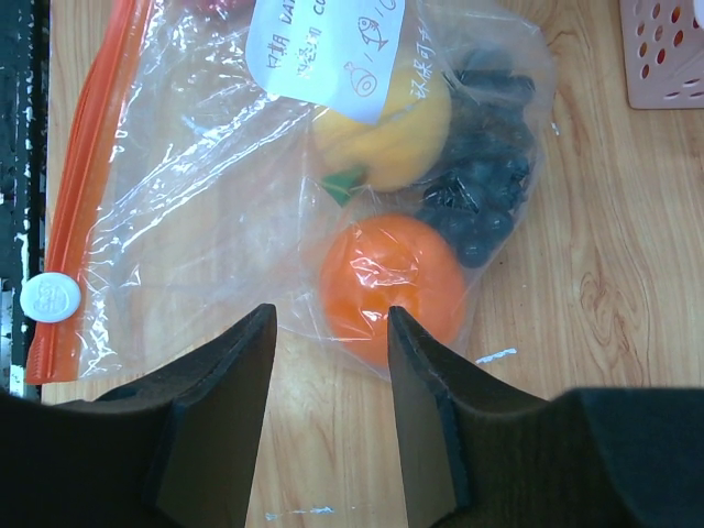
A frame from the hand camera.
How would the fingertips need to move, in millimetres along the camera axes x forward, y right, z up, to reach the white label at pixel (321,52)? Give x, y, z.
(-3, -3, 91)
